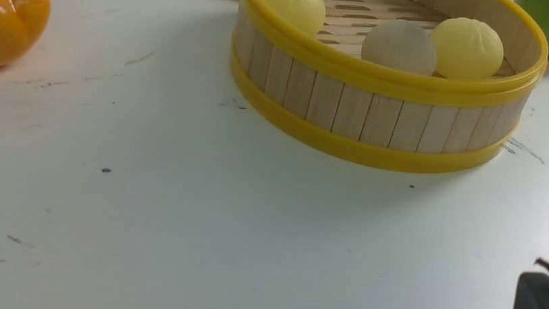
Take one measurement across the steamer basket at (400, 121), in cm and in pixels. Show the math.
Real size: about 19.6 cm
Opposite edges: (239, 11), (525, 103)
Size in the image = sqrt((525 - 239)^2 + (103 - 11)^2) = 300 px
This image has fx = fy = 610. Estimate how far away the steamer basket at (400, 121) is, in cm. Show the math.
Depth = focal length * real size / size in the image = 610 * 19.6 / 300 = 39.9 cm
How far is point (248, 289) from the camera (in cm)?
29.1
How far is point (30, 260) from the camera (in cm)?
27.5
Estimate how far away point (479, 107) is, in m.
0.372
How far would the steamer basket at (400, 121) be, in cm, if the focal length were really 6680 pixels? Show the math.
Depth = focal length * real size / size in the image = 6680 * 19.6 / 300 = 436.4 cm
